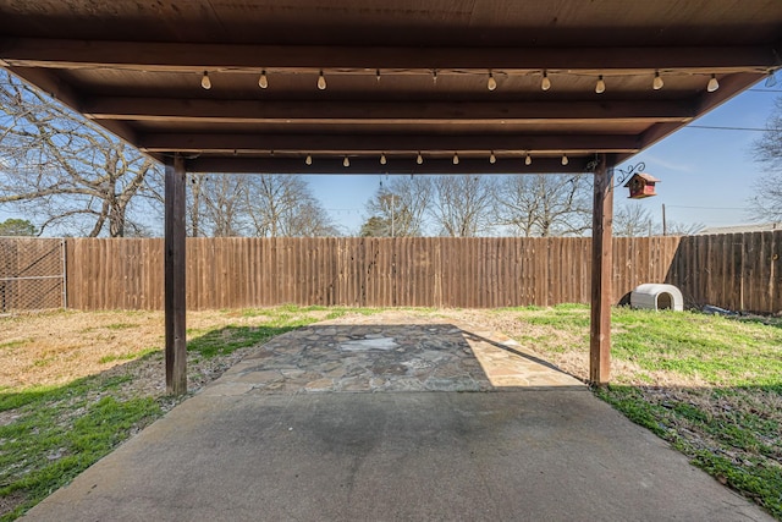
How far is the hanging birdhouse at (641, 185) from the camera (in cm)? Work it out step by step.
Edge pixels: (624, 185), (656, 185)
Real size ~ 29.6 cm
Size in pixels = 656 - 624 = 32 px
Focal length ~ 320 px
Depth = focal length * real size / size in pixels = 320 * 29.6 / 32 = 296.0 cm
